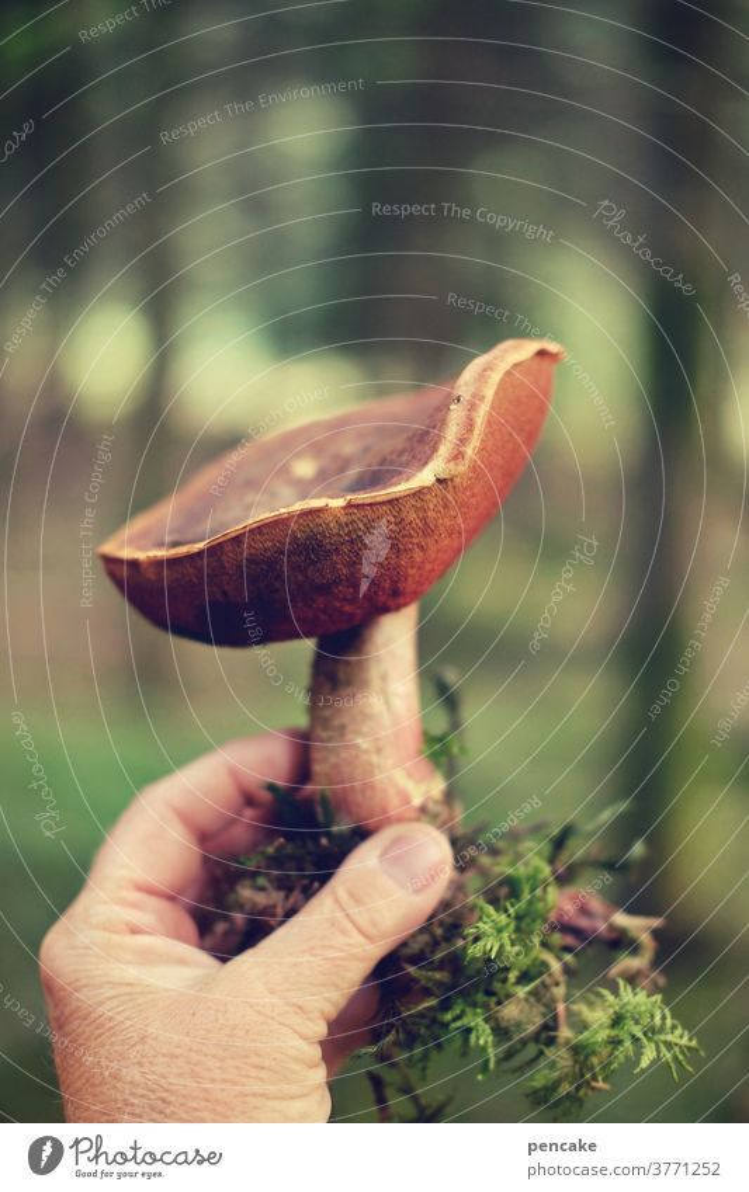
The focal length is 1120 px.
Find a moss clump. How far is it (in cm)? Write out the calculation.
Location: (479, 961)
Edges: (218, 872), (694, 1045)
Size in the image = sqrt((694 - 218)^2 + (1045 - 872)^2) = 506 px
Actual size ≈ 14.2 cm
Distance = focal length * actual size / size in the image = 1120 * 14.2 / 506 = 31.4 cm
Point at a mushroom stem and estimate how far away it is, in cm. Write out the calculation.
Location: (371, 722)
Edges: (368, 621), (374, 829)
Size in the image = sqrt((374 - 368)^2 + (829 - 621)^2) = 208 px
Actual size ≈ 5.7 cm
Distance = focal length * actual size / size in the image = 1120 * 5.7 / 208 = 30.7 cm
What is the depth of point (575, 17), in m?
0.43
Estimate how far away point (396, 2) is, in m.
0.45
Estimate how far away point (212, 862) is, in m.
0.35
